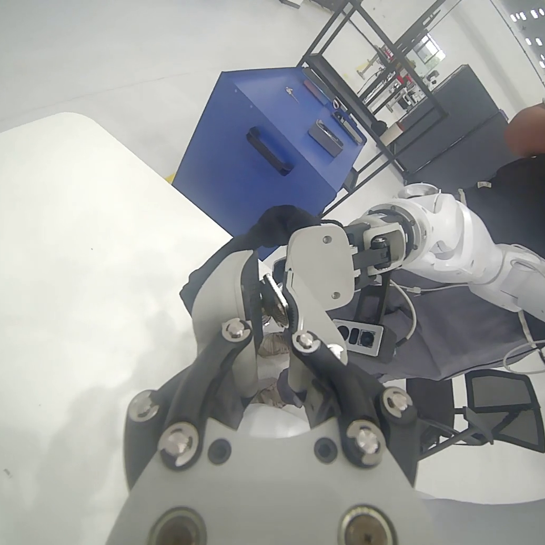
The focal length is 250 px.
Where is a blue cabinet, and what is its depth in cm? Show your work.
Position in the image: (270, 131)
Endpoints: (200, 116), (340, 189)
Span in the image = sqrt((340 - 200)^2 + (189 - 116)^2) = 158 px
Physical span: about 41.6 cm
Depth = focal length * physical span / span in the image = 250 * 41.6 / 158 = 65.8 cm
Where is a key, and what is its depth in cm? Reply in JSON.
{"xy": [275, 304], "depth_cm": 11.8}
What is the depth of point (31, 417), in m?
0.282
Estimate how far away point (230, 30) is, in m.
2.755
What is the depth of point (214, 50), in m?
2.326
